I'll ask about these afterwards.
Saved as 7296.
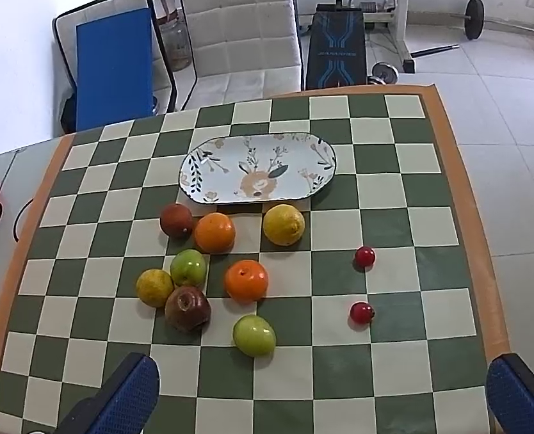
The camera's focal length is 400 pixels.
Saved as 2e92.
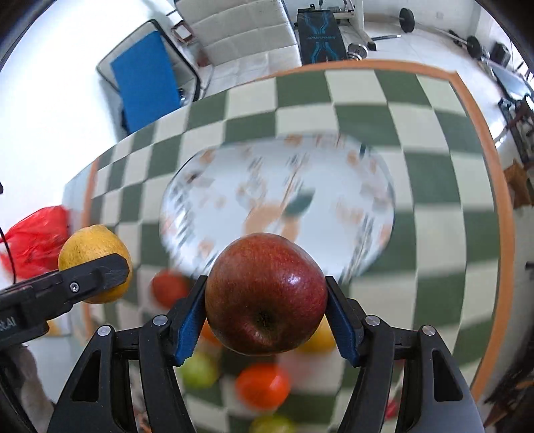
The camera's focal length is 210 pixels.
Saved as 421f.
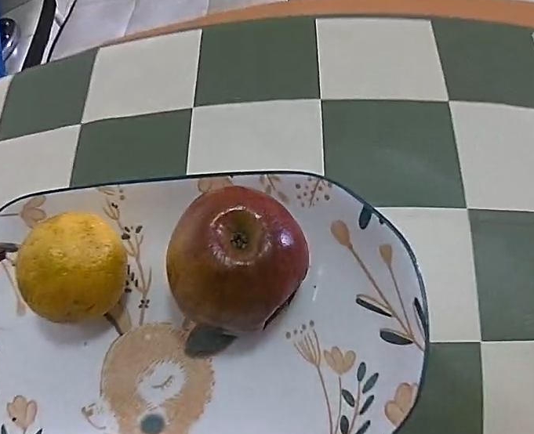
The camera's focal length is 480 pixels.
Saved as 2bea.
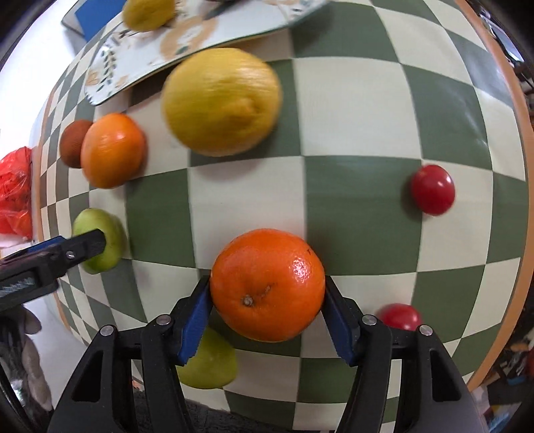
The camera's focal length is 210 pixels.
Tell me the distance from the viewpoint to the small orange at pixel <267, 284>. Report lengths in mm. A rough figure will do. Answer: 81 mm or so.
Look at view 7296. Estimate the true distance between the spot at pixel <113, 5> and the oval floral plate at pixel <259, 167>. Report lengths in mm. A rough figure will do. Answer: Around 995 mm, point to point.
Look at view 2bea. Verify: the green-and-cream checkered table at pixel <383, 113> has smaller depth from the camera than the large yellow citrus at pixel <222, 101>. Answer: Nope.
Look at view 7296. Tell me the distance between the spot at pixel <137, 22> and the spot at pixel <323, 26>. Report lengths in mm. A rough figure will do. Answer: My estimate is 1133 mm.
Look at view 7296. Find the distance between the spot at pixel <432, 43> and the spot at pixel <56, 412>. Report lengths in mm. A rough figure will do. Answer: My estimate is 2509 mm.
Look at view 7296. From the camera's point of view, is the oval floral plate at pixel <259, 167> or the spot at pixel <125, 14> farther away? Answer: It's the spot at pixel <125, 14>.
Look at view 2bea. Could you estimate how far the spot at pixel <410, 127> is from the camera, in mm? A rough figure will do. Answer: 95 mm.
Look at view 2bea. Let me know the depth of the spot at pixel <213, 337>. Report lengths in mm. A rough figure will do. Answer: The depth is 128 mm.
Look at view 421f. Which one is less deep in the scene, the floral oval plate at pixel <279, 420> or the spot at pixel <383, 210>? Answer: The floral oval plate at pixel <279, 420> is closest.
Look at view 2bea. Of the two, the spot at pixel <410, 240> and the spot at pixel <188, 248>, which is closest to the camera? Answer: It's the spot at pixel <410, 240>.
